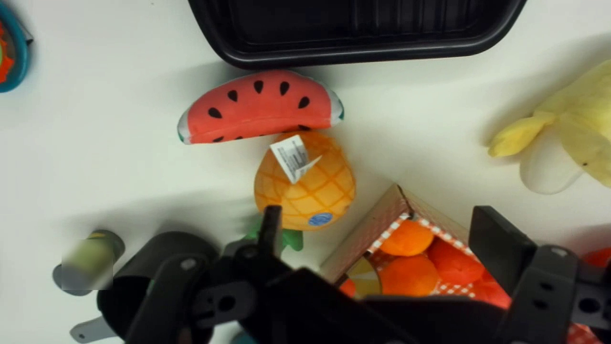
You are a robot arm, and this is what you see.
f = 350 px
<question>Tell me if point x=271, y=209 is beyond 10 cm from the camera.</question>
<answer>Yes</answer>
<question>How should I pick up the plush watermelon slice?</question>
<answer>Gently pinch it across its narrow middle.</answer>
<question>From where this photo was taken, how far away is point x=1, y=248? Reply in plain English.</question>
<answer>As far as I can tell, point x=1, y=248 is 44 cm from the camera.</answer>
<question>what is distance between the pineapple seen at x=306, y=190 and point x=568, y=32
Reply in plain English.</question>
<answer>Point x=568, y=32 lies at a distance from the pineapple seen at x=306, y=190 of about 24 cm.</answer>
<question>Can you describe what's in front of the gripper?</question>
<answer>Several toy-like foods lie on a white surface, including a plush watermelon slice and a plush pineapple. Below them is a box holding orange and red round items, and a black tray sits at the top. A dark cup-like object is at the lower left, and something yellow is at the right.</answer>
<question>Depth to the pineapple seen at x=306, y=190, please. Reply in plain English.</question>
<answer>Seen from the camera, the pineapple seen at x=306, y=190 lies at a depth of 26 cm.</answer>
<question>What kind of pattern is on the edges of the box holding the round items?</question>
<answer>It has a red and white checkered pattern.</answer>
